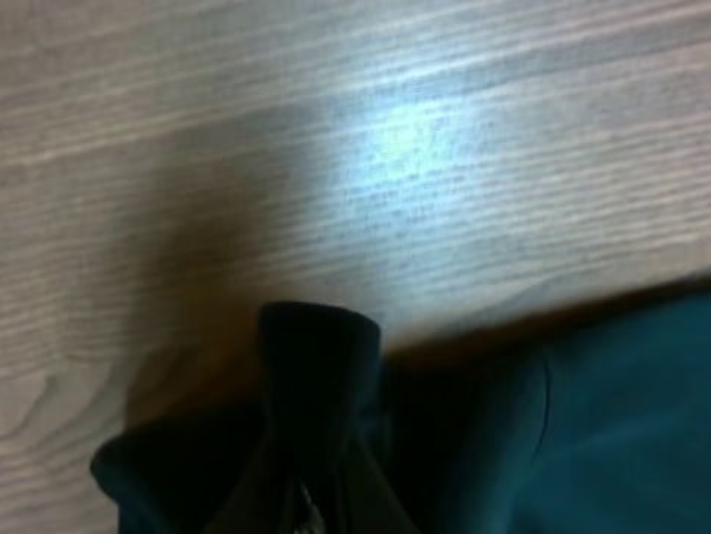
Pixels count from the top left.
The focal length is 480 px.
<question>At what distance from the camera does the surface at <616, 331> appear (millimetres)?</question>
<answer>218</answer>
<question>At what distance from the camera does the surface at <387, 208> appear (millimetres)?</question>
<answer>203</answer>
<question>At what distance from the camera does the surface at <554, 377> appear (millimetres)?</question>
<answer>217</answer>
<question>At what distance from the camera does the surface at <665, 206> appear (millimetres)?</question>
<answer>212</answer>
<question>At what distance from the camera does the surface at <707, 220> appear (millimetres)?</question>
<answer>215</answer>
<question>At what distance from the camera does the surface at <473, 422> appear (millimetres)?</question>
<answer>214</answer>
